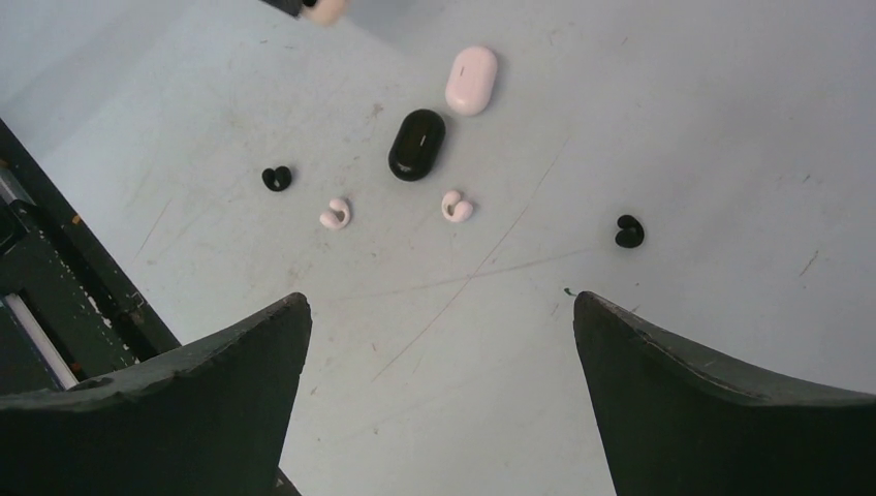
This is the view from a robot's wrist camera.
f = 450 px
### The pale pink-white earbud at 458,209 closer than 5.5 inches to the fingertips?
No.

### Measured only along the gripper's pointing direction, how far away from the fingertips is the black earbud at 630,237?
14.5 centimeters ahead.

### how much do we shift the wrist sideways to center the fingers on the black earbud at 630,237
Maybe 14.8 centimeters right.

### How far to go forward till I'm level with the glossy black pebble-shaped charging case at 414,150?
Looks like 21.7 centimeters.

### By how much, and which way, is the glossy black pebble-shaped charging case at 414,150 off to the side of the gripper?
2.2 centimeters left to line up with the glossy black pebble-shaped charging case at 414,150.

